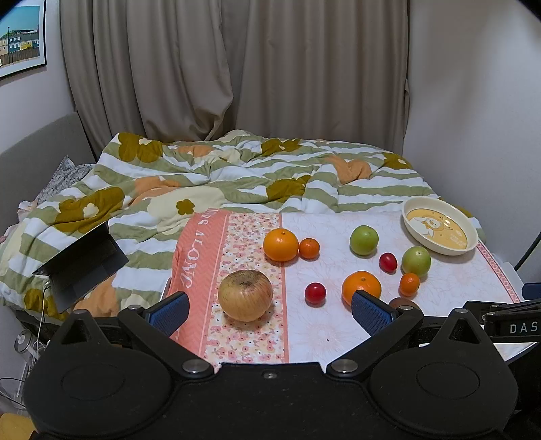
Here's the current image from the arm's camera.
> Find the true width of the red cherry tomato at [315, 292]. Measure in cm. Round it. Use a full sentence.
In reality, the red cherry tomato at [315, 292] is 3 cm wide.
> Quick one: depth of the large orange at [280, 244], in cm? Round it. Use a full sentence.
The large orange at [280, 244] appears at a camera distance of 41 cm.
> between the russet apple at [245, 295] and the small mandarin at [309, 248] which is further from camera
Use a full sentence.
Between the russet apple at [245, 295] and the small mandarin at [309, 248], the greater distance from the camera belongs to the small mandarin.
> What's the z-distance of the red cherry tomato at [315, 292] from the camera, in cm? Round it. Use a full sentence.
Seen from the camera, the red cherry tomato at [315, 292] lies at a depth of 35 cm.
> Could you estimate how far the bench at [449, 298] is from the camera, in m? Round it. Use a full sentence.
The camera sees the bench at [449, 298] at a depth of 0.35 m.
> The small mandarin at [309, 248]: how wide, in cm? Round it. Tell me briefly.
The small mandarin at [309, 248] is roughly 4 cm across.
